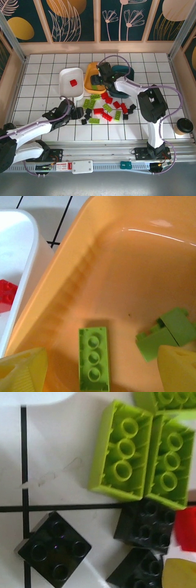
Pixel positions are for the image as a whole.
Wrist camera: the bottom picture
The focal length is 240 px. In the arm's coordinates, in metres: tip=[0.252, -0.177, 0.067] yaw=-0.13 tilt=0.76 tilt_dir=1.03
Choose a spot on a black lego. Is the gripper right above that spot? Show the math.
Black lego: at (55, 549)
Going straight down, the gripper lands at: (46, 560)
Error right in the picture ≈ 0.006 m
Error up in the picture ≈ 0.006 m
Picture right, in the arm's axes = (cos(yaw), sin(yaw)) = (cos(-0.13), sin(-0.13)) = (0.992, -0.130)
Picture up, in the arm's axes = (-sin(yaw), cos(yaw)) = (0.130, 0.992)
Move = error right · picture right + error up · picture up = 0.006 · (0.992, -0.130) + 0.006 · (0.130, 0.992) = (0.007, 0.005) m
Target = tip + move = (0.252, -0.177) + (0.007, 0.005) = (0.259, -0.172) m
Length of the move = √(0.007² + 0.005²) = 0.009 m
Lined up (within 0.02 m)? 0.009 < 0.02, so yes
